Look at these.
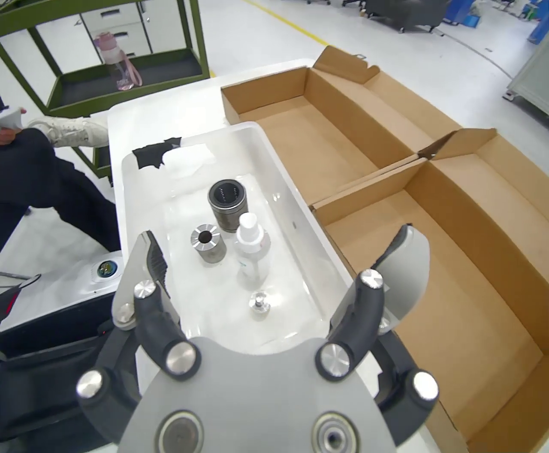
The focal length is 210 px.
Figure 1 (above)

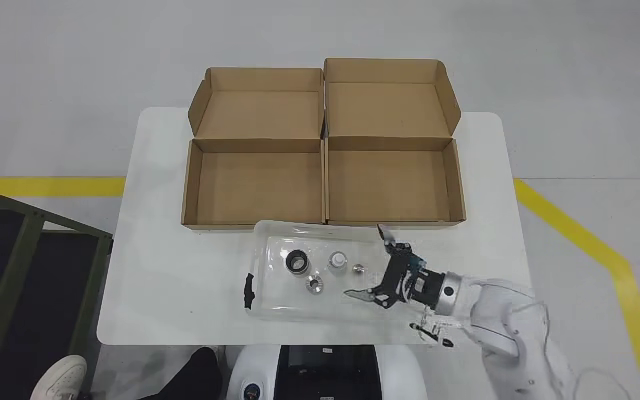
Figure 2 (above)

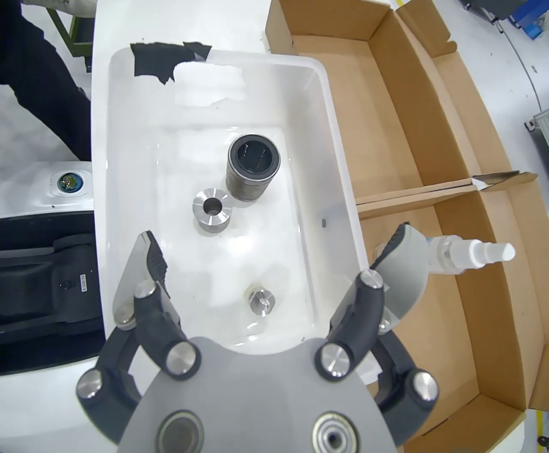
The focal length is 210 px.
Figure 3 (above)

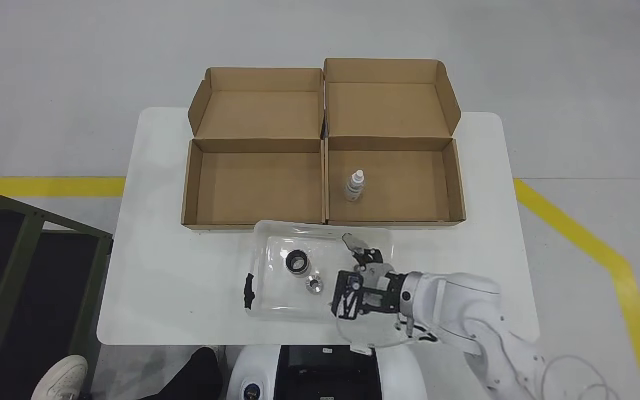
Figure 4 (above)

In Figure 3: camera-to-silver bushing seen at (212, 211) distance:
21.1 centimetres
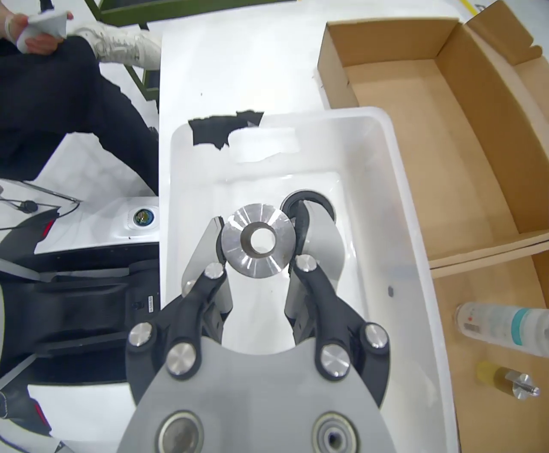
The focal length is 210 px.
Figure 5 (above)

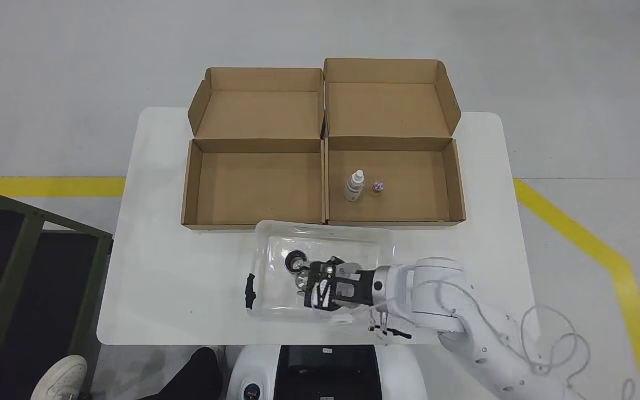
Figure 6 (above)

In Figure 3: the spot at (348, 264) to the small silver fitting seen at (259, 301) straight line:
9.2 centimetres
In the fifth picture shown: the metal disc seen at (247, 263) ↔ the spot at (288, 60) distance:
36.1 centimetres
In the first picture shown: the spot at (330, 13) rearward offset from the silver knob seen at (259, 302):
243.0 centimetres
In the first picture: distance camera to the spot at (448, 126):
42.8 centimetres
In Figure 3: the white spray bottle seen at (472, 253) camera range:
17.1 centimetres
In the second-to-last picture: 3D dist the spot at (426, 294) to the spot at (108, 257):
67.5 centimetres
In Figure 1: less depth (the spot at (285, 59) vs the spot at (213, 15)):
the spot at (285, 59)
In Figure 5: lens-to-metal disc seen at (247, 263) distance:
10.5 centimetres
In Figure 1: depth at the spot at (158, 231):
31.2 centimetres
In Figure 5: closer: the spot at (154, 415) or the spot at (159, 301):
the spot at (154, 415)
